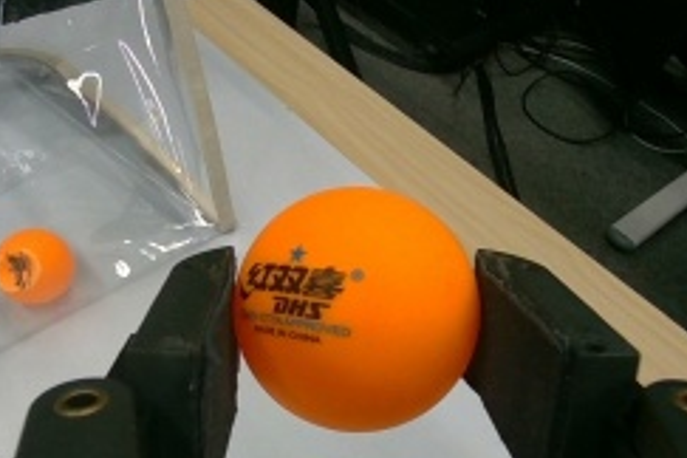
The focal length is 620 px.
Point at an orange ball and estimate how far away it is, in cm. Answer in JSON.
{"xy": [357, 298], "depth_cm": 8.3}
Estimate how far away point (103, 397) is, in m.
0.067
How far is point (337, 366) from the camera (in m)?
0.083
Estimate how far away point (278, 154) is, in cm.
43.2
